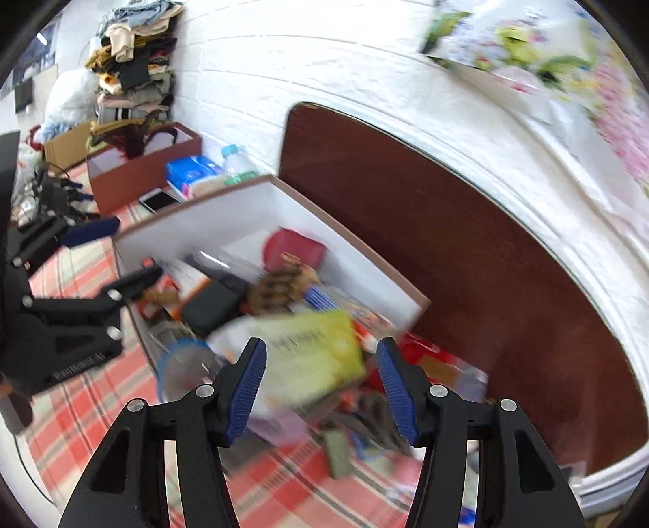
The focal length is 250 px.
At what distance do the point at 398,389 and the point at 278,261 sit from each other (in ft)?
0.832

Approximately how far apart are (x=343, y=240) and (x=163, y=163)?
0.436m

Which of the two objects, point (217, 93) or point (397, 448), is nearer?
point (397, 448)

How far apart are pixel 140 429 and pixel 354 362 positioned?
0.184m

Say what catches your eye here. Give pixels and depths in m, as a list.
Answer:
- yellow-green packet (316,358): 0.190 m

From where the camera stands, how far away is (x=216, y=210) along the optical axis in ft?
1.050

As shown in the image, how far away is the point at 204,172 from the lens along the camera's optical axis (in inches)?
16.81

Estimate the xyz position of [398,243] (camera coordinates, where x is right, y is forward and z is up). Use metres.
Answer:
(0.084, 0.265, 0.036)

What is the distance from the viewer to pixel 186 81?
386mm

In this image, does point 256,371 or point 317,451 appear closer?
point 256,371

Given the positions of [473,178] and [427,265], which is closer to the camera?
[473,178]

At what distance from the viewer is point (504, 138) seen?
5.87 inches

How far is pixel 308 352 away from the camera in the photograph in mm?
188

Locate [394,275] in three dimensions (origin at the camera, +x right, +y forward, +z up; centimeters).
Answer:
(7.8, 26.4, 0.2)

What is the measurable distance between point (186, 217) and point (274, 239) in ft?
0.414

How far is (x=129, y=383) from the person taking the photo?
0.231 metres

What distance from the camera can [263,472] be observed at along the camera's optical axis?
0.698 feet

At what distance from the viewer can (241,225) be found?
14.40 inches
